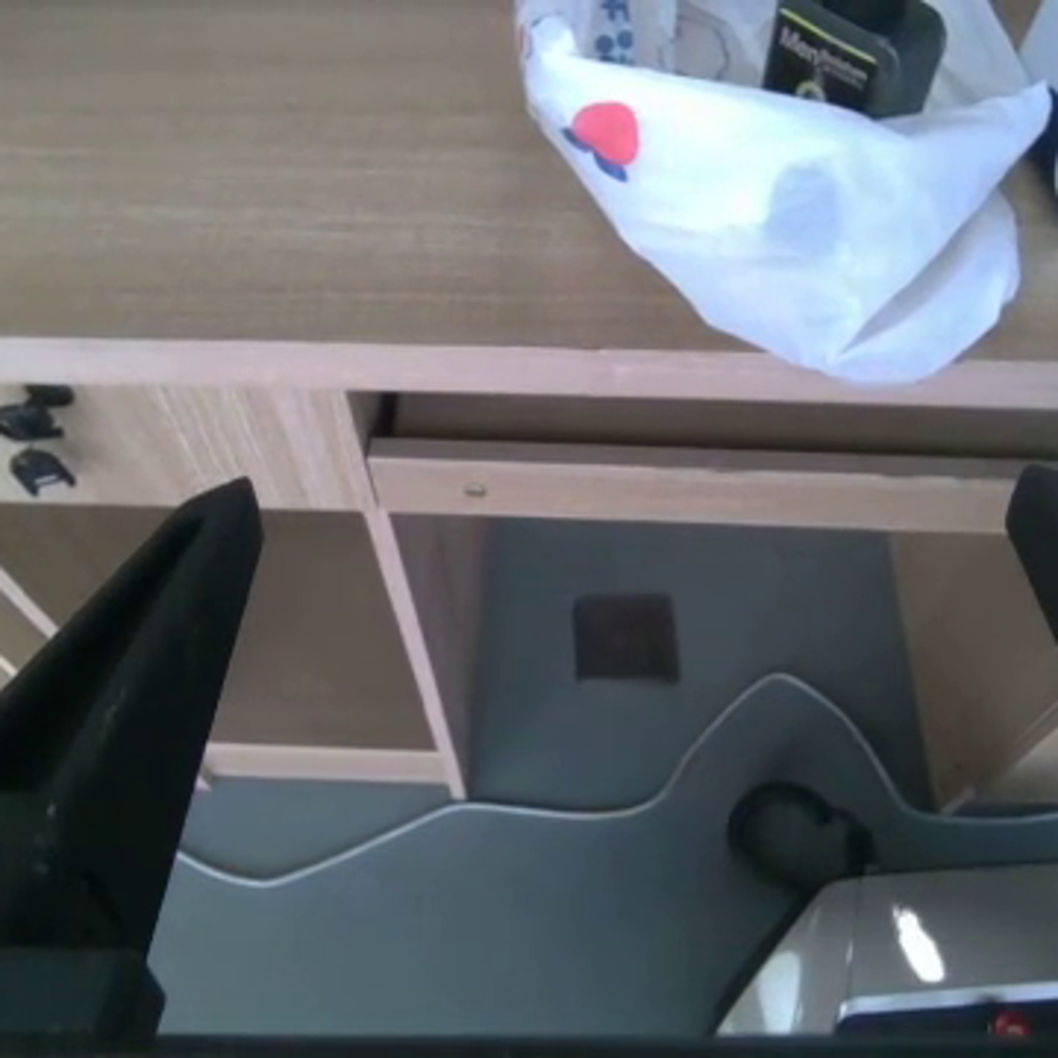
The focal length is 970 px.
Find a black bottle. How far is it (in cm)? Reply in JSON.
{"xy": [856, 48], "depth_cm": 34.3}
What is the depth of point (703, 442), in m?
0.496
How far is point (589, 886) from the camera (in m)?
0.911
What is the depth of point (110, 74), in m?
0.491
